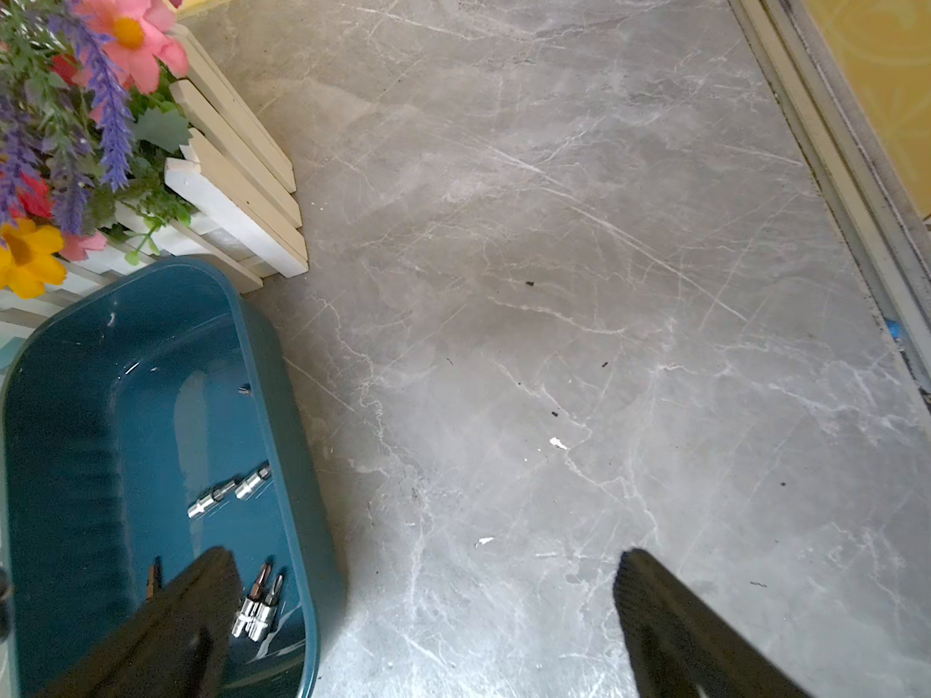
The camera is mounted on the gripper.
Looking at the image, is the glossy teal plastic storage box at column 147, row 407 situated on the gripper's left or right? Left
Would the glossy teal plastic storage box at column 147, row 407 remain out ahead of the end effector after it moves 77 mm forward? Write 1 for yes and 0 for no. 1
